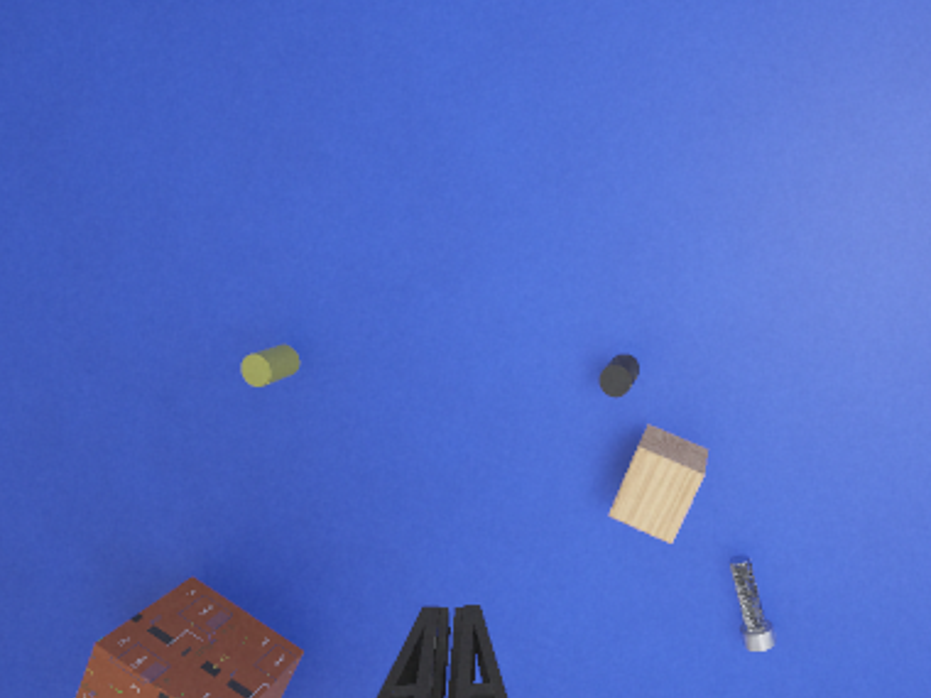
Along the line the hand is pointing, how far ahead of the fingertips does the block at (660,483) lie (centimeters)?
21.8 centimeters

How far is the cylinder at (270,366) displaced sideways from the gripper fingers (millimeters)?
131 millimeters to the left

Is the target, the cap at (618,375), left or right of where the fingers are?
right

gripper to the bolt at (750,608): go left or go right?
right

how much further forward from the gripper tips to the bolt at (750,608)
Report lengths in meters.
0.207 meters

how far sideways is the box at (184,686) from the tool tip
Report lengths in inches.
7.6 inches to the left

